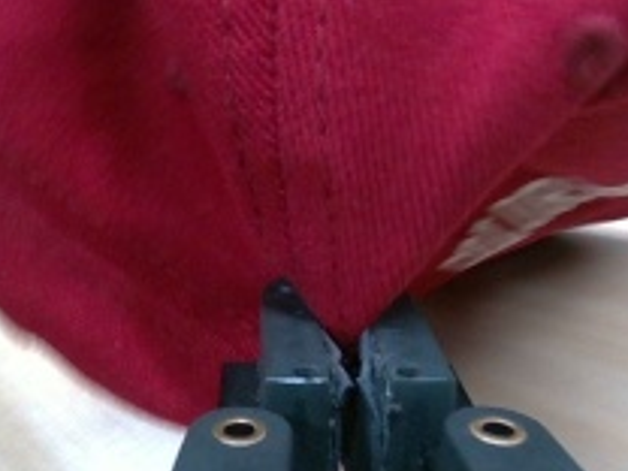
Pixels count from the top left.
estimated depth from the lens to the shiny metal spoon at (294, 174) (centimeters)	No shiny metal spoon in this image
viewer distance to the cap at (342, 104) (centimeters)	8.7
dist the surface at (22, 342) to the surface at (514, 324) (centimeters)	21.6
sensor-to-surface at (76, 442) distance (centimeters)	24.4
